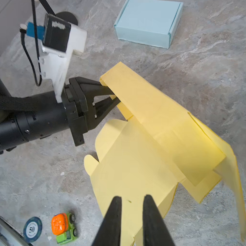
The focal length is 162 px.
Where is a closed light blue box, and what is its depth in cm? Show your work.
Location: (147, 23)
Edges: (118, 15), (177, 26)
Apparent size = sqrt((177 - 118)**2 + (26 - 15)**2) = 60 px
Actual size ~ 16.2 cm
Distance = focal length * actual size / apparent size = 162 * 16.2 / 60 = 43.7 cm
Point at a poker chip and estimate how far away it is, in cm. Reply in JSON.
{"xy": [32, 229], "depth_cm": 32.6}
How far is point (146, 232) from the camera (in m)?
0.070
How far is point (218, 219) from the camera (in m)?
0.275
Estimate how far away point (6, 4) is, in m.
0.582
